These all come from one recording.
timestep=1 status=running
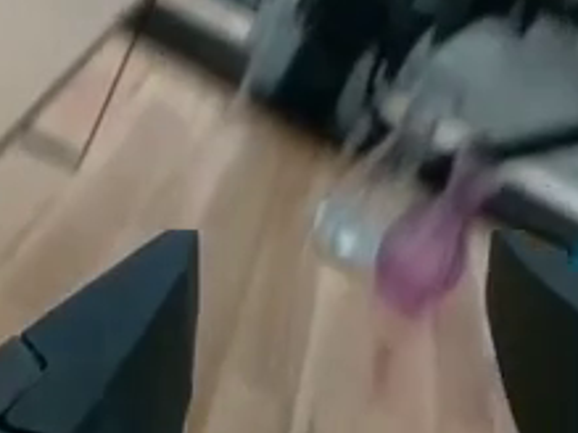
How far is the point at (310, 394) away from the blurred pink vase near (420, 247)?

15.6 centimeters

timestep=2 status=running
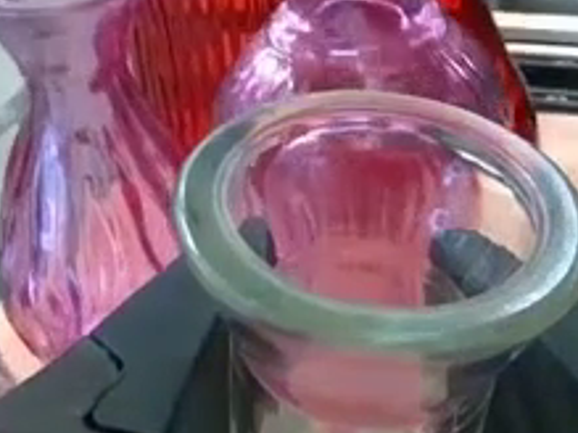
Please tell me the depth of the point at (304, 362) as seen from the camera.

7.5 centimeters

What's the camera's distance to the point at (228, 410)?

8.9 centimeters

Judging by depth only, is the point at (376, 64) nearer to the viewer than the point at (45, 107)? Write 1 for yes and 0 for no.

1

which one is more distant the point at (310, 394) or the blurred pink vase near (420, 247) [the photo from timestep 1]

the blurred pink vase near (420, 247)

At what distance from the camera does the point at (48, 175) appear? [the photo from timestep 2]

18.9 centimeters

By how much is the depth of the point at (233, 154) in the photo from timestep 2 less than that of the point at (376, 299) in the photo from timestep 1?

51.6 centimeters

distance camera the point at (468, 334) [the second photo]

7.1 centimeters

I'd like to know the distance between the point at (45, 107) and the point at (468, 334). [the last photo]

13.4 centimeters

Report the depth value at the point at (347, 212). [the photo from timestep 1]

68.2 centimeters

